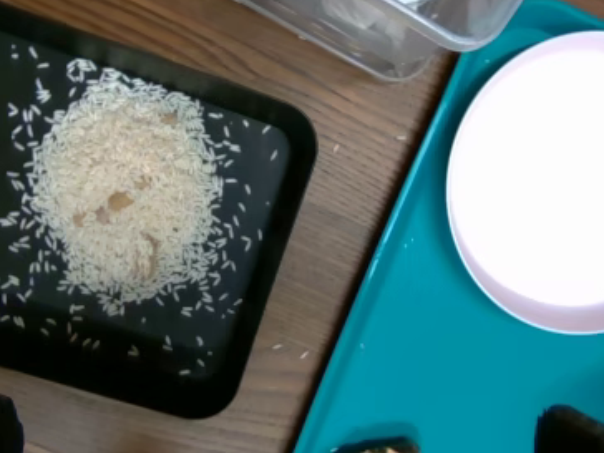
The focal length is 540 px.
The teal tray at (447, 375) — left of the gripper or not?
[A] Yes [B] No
B
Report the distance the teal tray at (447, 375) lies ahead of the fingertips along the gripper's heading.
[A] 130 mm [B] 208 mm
B
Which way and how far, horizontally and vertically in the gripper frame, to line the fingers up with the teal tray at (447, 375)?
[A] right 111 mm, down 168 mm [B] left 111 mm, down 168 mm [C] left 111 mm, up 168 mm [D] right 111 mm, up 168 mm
A
